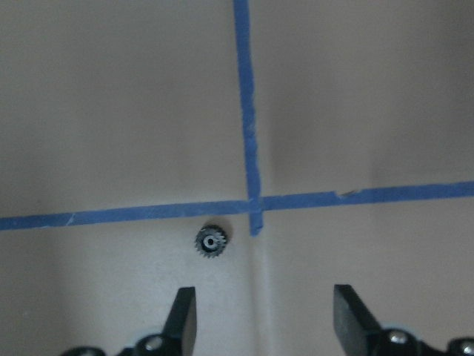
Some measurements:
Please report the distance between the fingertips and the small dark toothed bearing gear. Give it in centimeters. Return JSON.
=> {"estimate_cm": 9.1}
